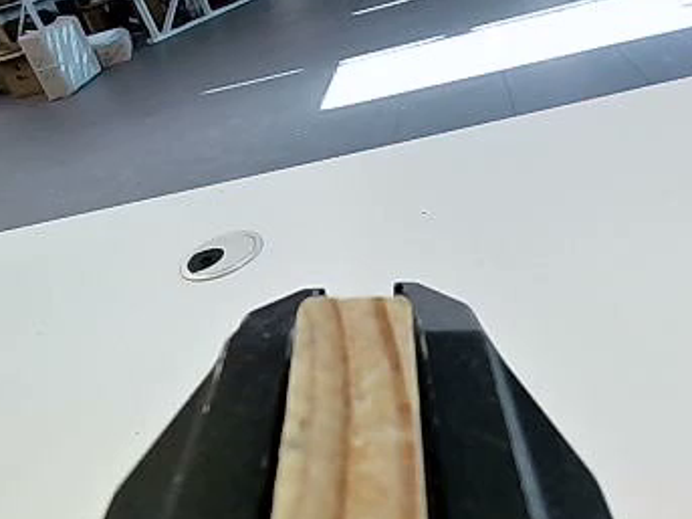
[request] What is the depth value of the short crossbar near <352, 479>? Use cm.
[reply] 6.4 cm
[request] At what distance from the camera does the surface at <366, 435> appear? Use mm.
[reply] 66 mm
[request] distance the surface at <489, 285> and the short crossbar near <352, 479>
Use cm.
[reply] 25.8 cm
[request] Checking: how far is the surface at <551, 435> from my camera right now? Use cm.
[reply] 6.6 cm
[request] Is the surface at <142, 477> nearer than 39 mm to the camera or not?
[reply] No
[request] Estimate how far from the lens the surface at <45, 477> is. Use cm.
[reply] 28.8 cm
